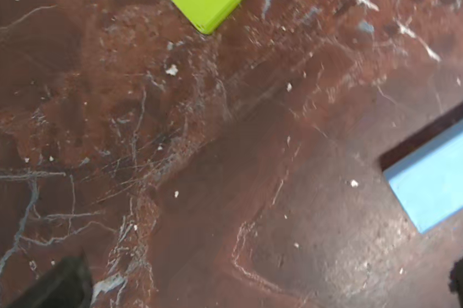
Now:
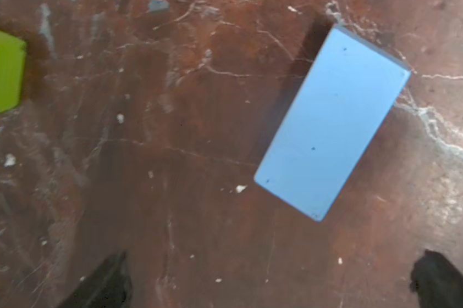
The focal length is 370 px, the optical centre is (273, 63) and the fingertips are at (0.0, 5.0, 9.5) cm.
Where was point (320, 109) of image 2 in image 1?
[460, 157]
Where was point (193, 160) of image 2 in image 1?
[329, 145]
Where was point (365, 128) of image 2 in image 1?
out of view
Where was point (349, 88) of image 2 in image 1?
out of view
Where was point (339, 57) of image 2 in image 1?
out of view
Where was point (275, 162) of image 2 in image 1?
[413, 178]
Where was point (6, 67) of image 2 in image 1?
[230, 5]
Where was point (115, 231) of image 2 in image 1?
[231, 168]
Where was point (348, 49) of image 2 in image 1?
out of view
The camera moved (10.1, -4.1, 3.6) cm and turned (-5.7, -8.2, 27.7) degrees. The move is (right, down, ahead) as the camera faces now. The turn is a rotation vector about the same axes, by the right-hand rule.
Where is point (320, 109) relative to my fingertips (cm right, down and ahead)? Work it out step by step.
In image 1: (460, 157)
Lens distortion: small
With the camera's turn undone = (460, 157) rotated by (5.7, 8.2, -27.7) degrees = (545, 9)
Parallax in x = 545 − 320 = 225 px
Pixels from centre = 545 − 273 = 272 px
Depth = (focal length × move right − pixels from centre × move ahead) / parallax = (370 × 10.1 − 272 × 3.6) / 225 = (3737 − 979.2) / 225 = 2757.8 / 225 = 12.3 cm
Right of the camera = (x − centre x) × depth / focal length = (320 − 273) × 12.3 / 370 = 1.6 cm
Down from the camera = (y − centre y) × depth / focal length = (109 − 63) × 12.3 / 370 = 1.5 cm
Offset = (right, down, depth) − fingertips = (1.6, 1.5, 12.3) − (0.0, 5.0, 9.5) = (1.6, -3.5, 2.8) cm
Between the fingers? no
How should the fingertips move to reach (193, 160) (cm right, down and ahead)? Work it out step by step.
In image 1: (329, 145)
Lens distortion: small
With the camera's turn undone = (329, 145) rotated by (5.7, 8.2, -27.7) degrees = (406, 62)
Parallax in x = 406 − 193 = 213 px
Pixels from centre = 406 − 273 = 133 px
Depth = (focal length × move right − pixels from centre × move ahead) / parallax = (370 × 10.1 − 133 × 3.6) / 213 = (3737 − 478.8) / 213 = 3258.2 / 213 = 15.3 cm
Right of the camera ≈ -3.3 cm
Down from the camera ≈ 3.8 cm
Offset = (right, down, depth) − fingertips = (-3.3, 3.8, 15.3) − (0.0, 5.0, 9.5) = (-3.3, -1.2, 5.8) cm
Between the fingers? no
